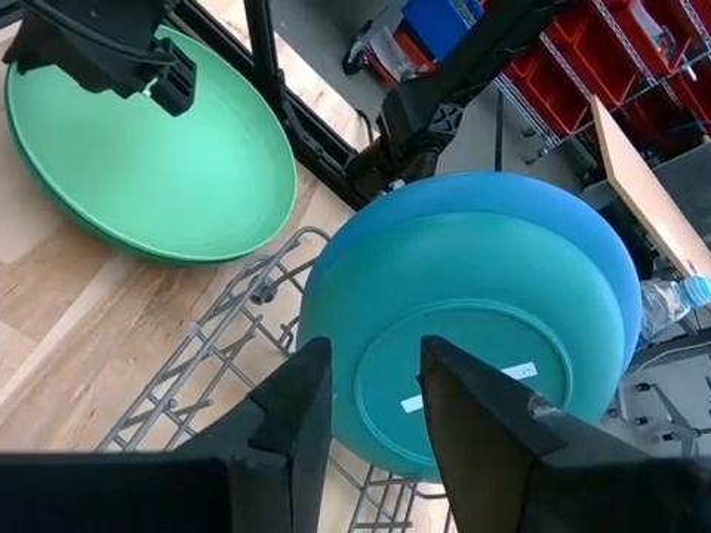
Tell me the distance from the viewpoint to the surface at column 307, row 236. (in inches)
roughly 20.9 inches
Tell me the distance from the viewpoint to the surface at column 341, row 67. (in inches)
roughly 91.1 inches
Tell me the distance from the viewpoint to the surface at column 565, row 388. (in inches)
roughly 12.5 inches
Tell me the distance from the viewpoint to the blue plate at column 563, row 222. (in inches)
roughly 11.9 inches
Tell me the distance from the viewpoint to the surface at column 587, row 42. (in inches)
roughly 123.6 inches
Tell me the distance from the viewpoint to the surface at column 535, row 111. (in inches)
roughly 132.3 inches
